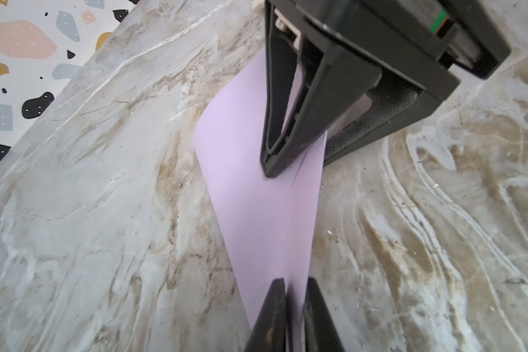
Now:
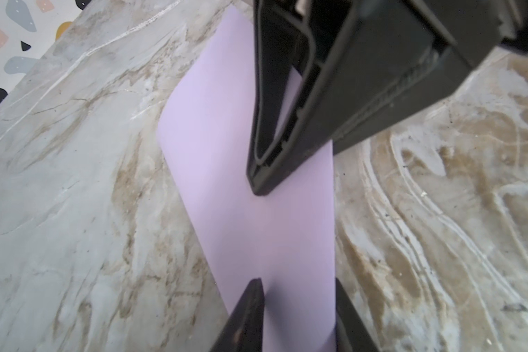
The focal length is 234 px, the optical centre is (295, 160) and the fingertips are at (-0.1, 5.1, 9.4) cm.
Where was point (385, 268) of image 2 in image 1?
[401, 248]
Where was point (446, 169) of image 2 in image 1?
[457, 165]
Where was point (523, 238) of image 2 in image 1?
[524, 223]
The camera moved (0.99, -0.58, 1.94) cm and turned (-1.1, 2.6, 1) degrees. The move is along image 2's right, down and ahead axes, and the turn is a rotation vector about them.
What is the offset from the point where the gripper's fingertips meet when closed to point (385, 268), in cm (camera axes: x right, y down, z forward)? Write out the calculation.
Same point in image 1: (401, 248)
Lens distortion: small
With the camera's turn undone = (401, 248) rotated by (1.1, -2.6, -1) degrees = (389, 240)
Disparity in y = 240 − 268 = -28 px
Pixels from centre = 240 − 160 = 80 px
Depth = (focal length × move down − pixels from centre × move ahead) ÷ disparity = (234 × (-0.58) − 80 × 1.94) ÷ (-28) = (-135.72 − 155.2) ÷ (-28) = -290.92 ÷ (-28) = 10.4 cm
Right of the camera ≈ 4.0 cm
Down from the camera ≈ 4.5 cm
Offset = (right, down, depth) − fingertips = (4.0, 4.5, 10.4) − (-0.1, 5.1, 9.4) = (4.1, -0.6, 1.0) cm
Between the fingers? maybe
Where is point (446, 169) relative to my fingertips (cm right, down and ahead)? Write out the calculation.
Same point in image 1: (457, 165)
Lens distortion: small
With the camera's turn undone = (457, 165) rotated by (1.1, -2.6, -1) degrees = (442, 158)
Disparity in y = 158 − 169 = -11 px
Pixels from centre = 158 − 160 = -2 px
Depth = (focal length × move down − pixels from centre × move ahead) ÷ disparity = (234 × (-0.58) − (-2) × 1.94) ÷ (-11) = (-135.72 − (-3.88)) ÷ (-11) = -131.84 ÷ (-11) = 12.0 cm
Right of the camera = (x − centre x) × depth ÷ focal length = (446 − 295) × 12.0 ÷ 234 = 7.7 cm
Down from the camera = (y − centre y) × depth ÷ focal length = (169 − 160) × 12.0 ÷ 234 = 0.5 cm
Offset = (right, down, depth) − fingertips = (7.7, 0.5, 12.0) − (-0.1, 5.1, 9.4) = (7.8, -4.6, 2.6) cm
Between the fingers? no
